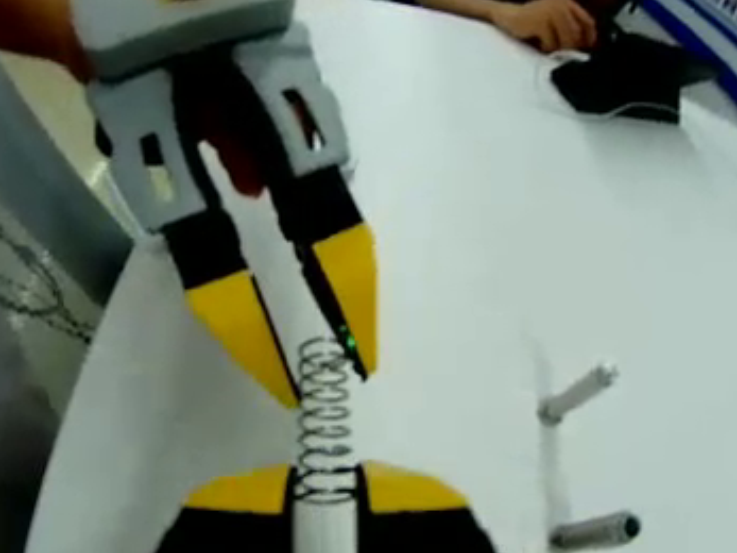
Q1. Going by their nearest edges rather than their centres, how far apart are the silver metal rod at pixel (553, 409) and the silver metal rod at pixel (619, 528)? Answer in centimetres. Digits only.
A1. 5.8

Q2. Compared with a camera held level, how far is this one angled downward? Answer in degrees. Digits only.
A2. 54

